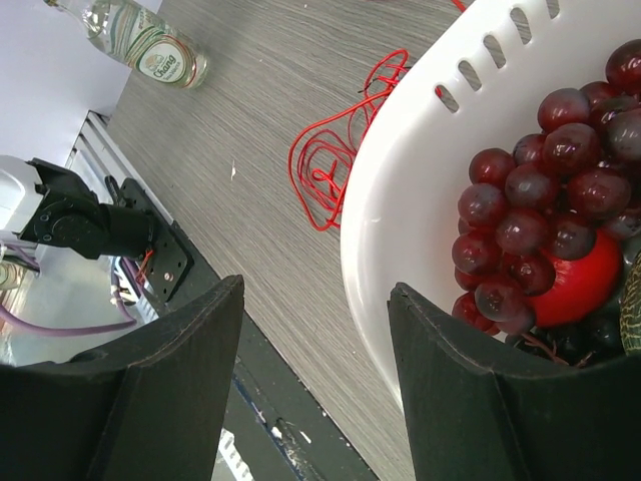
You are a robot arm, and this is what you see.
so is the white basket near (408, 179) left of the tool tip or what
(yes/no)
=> No.
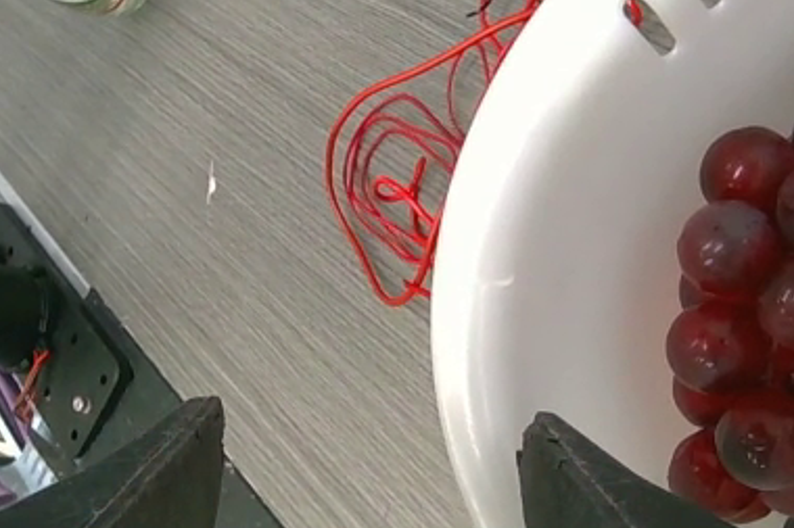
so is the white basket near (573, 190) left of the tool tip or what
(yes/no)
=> No.
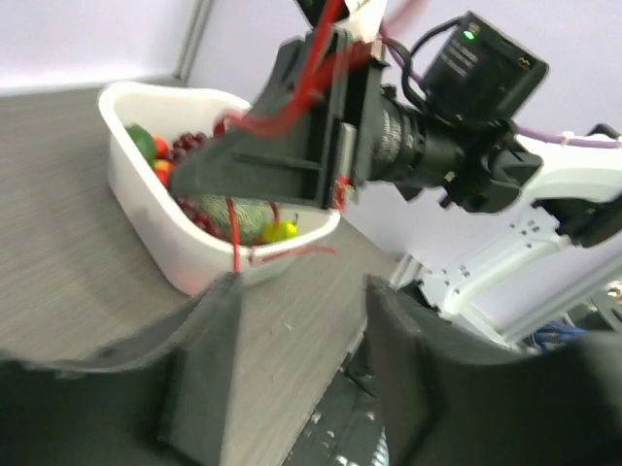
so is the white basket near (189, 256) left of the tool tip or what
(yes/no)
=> Yes.
